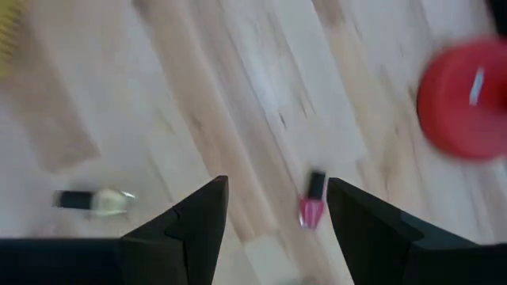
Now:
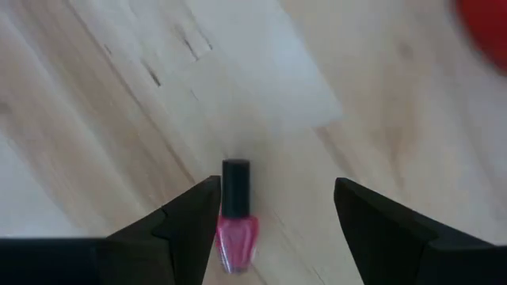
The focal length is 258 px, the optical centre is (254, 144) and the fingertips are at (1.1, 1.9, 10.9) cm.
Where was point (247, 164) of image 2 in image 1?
[324, 174]
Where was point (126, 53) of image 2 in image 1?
[270, 105]
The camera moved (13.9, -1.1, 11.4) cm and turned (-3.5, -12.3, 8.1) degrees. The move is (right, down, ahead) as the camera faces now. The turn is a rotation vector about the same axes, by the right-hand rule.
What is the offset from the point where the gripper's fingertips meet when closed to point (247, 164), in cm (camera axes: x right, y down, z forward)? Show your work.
Same point in image 1: (324, 174)
Lens distortion: small
With the camera's turn undone = (324, 174) rotated by (3.5, 12.3, -8.1) degrees = (390, 145)
Disparity in x = 390 - 247 = 143 px
Pixels from centre = 390 - 254 = 136 px
Depth = (focal length · move right - pixels from centre · move ahead) / disparity = (258 · 13.9 - 136 · 11.4) / 143 = (3586.2 - 1550.4) / 143 = 2035.8 / 143 = 14.2 cm
Right of the camera = (x - centre x) · depth / focal length = (247 - 254) · 14.2 / 258 = -0.4 cm
Down from the camera = (y - centre y) · depth / focal length = (164 - 144) · 14.2 / 258 = 1.1 cm
Offset = (right, down, depth) - fingertips = (-0.4, 1.1, 14.2) - (1.1, 1.9, 10.9) = (-1.5, -0.8, 3.3) cm
Is that point where the fingertips would close? no
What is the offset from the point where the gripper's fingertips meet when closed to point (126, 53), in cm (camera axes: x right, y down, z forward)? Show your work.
Same point in image 1: (270, 105)
Lens distortion: small
With the camera's turn undone = (270, 105) rotated by (3.5, 12.3, -8.1) degrees = (320, 81)
Disparity in x = 320 - 126 = 194 px
Pixels from centre = 320 - 254 = 66 px
Depth = (focal length · move right - pixels from centre · move ahead) / disparity = (258 · 13.9 - 66 · 11.4) / 194 = (3586.2 - 752.4) / 194 = 2833.8 / 194 = 14.6 cm
Right of the camera = (x - centre x) · depth / focal length = (126 - 254) · 14.6 / 258 = -7.2 cm
Down from the camera = (y - centre y) · depth / focal length = (53 - 144) · 14.6 / 258 = -5.1 cm
Offset = (right, down, depth) - fingertips = (-7.2, -5.1, 14.6) - (1.1, 1.9, 10.9) = (-8.3, -7.0, 3.7) cm
Is that point where the fingertips would close? no
